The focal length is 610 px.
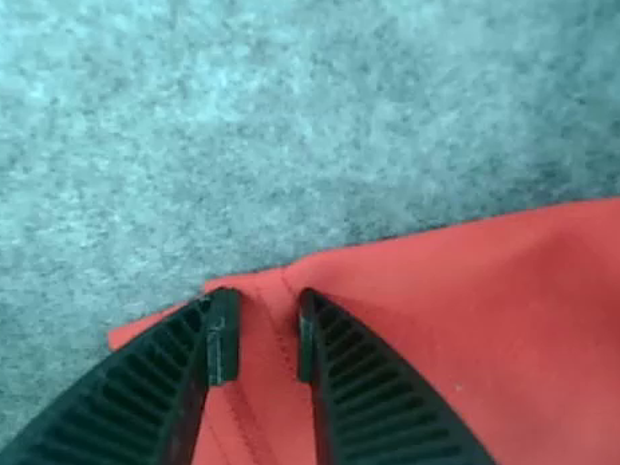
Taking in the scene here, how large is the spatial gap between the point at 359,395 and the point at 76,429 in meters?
0.045

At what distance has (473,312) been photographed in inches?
6.03

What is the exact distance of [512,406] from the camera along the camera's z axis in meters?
0.159

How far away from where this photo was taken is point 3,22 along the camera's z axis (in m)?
0.117

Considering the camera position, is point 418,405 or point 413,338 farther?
point 413,338

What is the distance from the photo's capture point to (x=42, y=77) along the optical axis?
12.3 centimetres

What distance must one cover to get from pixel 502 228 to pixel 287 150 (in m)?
0.053

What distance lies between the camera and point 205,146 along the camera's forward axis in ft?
0.438

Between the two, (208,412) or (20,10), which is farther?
(208,412)

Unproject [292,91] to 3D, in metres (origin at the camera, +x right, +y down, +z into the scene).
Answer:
(-0.004, -0.030, 0.129)

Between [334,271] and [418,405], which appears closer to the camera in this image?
[418,405]

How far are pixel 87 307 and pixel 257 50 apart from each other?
7.6 centimetres

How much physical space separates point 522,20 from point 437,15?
1.7cm

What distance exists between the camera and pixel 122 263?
14.5 centimetres

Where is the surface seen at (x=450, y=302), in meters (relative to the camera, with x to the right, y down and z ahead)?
(0.034, 0.017, 0.151)

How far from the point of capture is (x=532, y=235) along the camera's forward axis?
146 millimetres

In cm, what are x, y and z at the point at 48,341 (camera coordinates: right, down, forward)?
(-6.6, 2.8, 15.2)

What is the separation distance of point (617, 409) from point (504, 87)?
0.092m

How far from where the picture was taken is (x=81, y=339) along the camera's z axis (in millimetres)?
153

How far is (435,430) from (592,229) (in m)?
0.074

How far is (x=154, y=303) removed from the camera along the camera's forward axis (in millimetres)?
151
